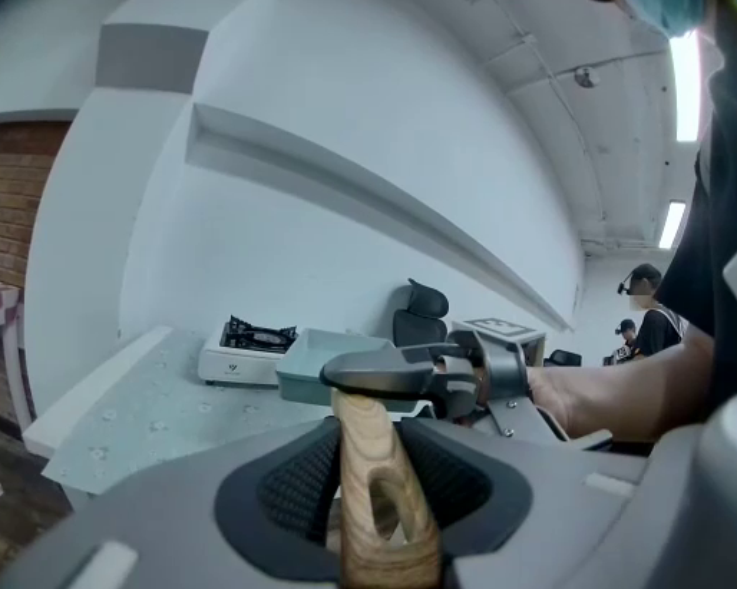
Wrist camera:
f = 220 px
- the spot at pixel [568, 264] distance from the light wooden handle at [369, 442]: 3407 mm
- straight-line distance the spot at pixel [260, 482] to the spot at pixel [237, 208]: 853 mm
- d(the spot at pixel [241, 129], the spot at pixel [436, 277]): 1112 mm
- real distance the spot at pixel [237, 308] to the spot at pixel [514, 341]: 814 mm
- the light wooden handle at [369, 442] z-depth: 94 mm
- distance from camera to the spot at pixel [237, 308]: 710 mm
- depth to the spot at pixel [237, 208]: 684 mm
- the spot at pixel [260, 482] depth: 48 mm
